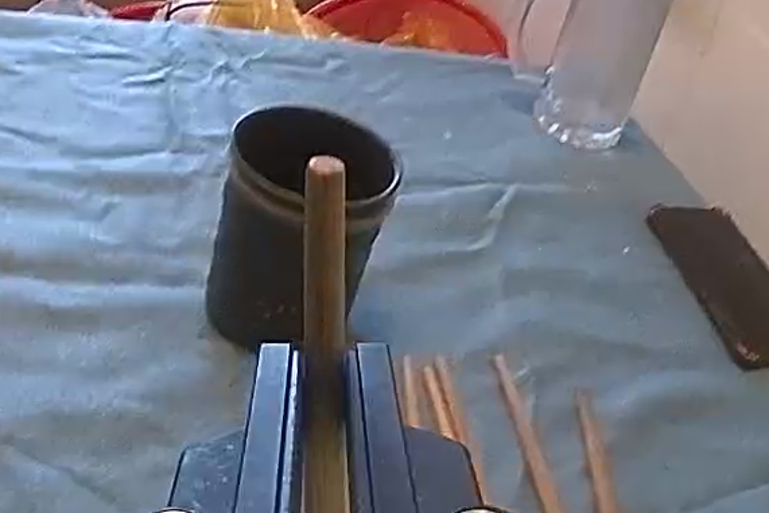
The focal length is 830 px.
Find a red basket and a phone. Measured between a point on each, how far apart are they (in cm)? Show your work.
Red basket: at (439, 19), depth ≈ 114.3 cm
Phone: at (738, 292), depth ≈ 51.7 cm
Offset across the image ≈ 31.1 cm
Depth offset = 114.3 - 51.7 = 62.6 cm
Straight-line distance = sqrt(offset across the image^2 + depth offset^2) = sqrt(31.1^2 + 62.6^2) = 69.9 cm
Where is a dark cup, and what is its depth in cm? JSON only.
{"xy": [252, 292], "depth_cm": 38.3}
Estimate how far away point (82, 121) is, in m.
0.54
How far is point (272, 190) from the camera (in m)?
0.35
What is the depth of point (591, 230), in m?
0.56
